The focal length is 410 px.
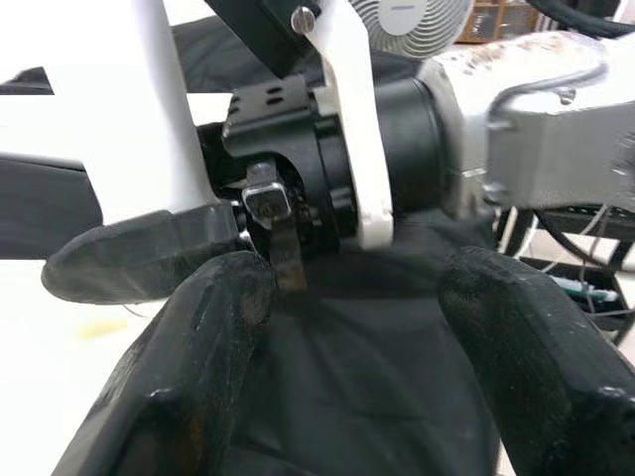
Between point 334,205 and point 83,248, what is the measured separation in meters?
0.08

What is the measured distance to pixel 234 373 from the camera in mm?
73

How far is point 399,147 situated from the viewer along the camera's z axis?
124 mm

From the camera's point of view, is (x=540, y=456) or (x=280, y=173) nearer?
(x=540, y=456)

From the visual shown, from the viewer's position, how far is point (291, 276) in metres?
0.12

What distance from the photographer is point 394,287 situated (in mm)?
194

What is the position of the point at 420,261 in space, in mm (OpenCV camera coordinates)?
(51, 12, 210)

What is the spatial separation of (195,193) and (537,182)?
0.11 meters

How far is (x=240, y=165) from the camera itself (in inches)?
4.99

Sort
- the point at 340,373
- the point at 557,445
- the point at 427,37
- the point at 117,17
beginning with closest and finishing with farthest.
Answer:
the point at 557,445, the point at 117,17, the point at 340,373, the point at 427,37

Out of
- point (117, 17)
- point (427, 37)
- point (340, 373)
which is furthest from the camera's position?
point (427, 37)

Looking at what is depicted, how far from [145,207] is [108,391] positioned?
79 millimetres

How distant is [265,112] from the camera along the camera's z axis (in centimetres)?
12.3

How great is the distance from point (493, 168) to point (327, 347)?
94 mm

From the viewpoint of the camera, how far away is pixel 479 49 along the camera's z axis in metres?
0.12

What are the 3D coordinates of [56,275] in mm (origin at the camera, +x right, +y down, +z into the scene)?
(-84, 12, 127)

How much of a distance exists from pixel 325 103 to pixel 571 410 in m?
0.10

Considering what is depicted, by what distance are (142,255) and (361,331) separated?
0.10 meters

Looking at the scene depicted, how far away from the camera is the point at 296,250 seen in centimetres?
11.7

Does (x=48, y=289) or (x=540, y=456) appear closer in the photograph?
(x=540, y=456)

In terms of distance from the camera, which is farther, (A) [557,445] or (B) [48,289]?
(B) [48,289]

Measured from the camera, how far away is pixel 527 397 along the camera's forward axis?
0.07 meters

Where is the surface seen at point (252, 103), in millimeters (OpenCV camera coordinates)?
(-23, -44, 132)
